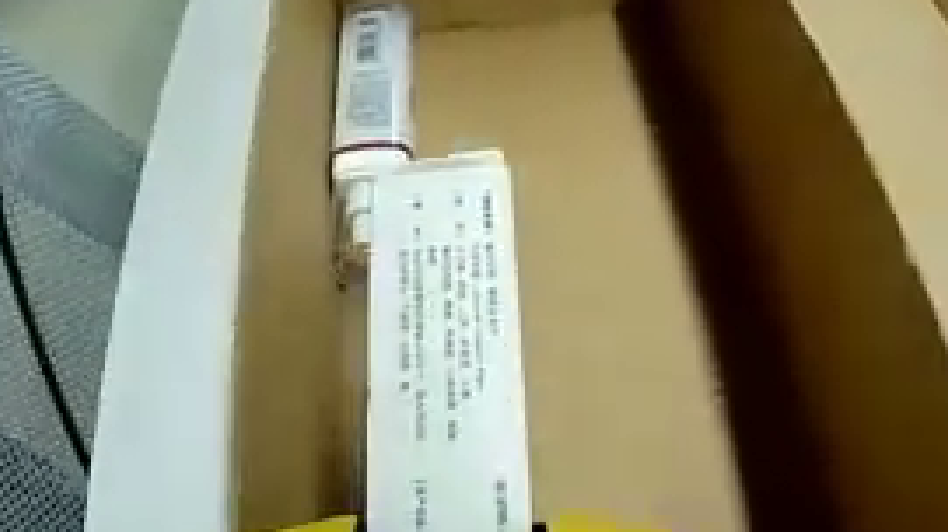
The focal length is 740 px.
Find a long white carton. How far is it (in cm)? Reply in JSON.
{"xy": [449, 460], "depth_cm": 11.5}
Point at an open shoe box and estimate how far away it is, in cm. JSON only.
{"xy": [869, 250], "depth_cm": 16.5}
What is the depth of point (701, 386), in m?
0.22
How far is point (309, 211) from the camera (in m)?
0.23
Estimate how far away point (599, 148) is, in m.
0.28
